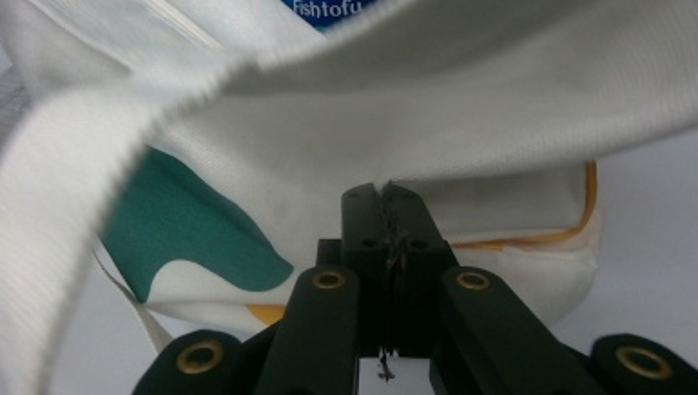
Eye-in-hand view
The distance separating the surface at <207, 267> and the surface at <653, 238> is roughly 9.0 inches.
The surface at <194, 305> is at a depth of 7.6 inches.
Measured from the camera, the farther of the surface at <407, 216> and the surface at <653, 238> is the surface at <653, 238>.
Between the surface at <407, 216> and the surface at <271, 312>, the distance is 4.7 inches.
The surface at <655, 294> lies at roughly 7.6 inches from the camera.
